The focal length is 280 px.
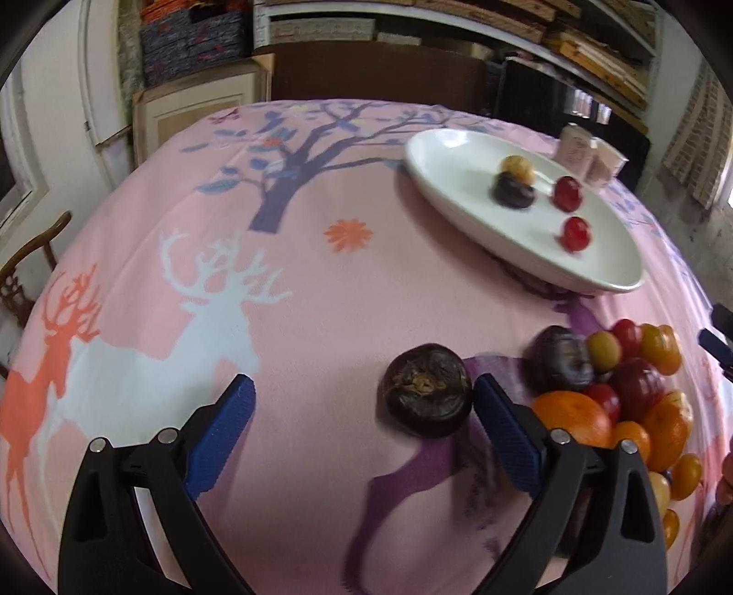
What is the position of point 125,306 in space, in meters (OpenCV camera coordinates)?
(-0.144, 0.003, 0.127)

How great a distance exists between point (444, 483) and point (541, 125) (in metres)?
1.25

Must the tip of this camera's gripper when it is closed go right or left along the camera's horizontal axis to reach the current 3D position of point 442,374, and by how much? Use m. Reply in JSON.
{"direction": "right", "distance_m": 0.033}

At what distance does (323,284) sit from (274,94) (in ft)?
3.44

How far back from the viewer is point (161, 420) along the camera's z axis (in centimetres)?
9.7

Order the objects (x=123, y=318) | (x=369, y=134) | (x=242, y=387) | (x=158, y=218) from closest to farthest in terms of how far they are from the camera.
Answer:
(x=242, y=387) → (x=123, y=318) → (x=158, y=218) → (x=369, y=134)

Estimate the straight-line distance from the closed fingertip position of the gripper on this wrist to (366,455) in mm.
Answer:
39

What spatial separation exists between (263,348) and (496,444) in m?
0.11

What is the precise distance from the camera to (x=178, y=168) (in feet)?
0.79

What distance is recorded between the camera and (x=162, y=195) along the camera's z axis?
203 mm

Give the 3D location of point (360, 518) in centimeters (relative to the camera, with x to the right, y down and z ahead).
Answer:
(-0.1, 8.6, 8.8)

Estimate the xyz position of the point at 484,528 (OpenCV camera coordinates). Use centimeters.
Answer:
(5.3, 9.9, 8.4)

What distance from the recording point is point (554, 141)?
46.1 centimetres

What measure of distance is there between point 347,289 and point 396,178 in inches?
5.30

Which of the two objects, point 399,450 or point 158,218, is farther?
point 158,218

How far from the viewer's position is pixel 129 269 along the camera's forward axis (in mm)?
143

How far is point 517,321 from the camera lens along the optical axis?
152mm

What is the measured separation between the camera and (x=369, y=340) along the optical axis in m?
0.14

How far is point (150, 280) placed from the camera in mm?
141

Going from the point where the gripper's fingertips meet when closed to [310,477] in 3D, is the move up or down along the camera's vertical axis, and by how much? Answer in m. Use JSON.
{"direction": "down", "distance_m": 0.037}

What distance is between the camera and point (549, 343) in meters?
0.12

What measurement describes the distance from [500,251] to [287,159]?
224 mm

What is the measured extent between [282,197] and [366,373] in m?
0.16

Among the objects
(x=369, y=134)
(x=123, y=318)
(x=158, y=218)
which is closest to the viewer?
(x=123, y=318)

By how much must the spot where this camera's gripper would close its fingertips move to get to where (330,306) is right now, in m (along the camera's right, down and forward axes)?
(-0.017, -0.032, 0.020)

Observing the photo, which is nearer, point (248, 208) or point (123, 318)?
point (123, 318)

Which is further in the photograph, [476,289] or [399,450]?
[476,289]
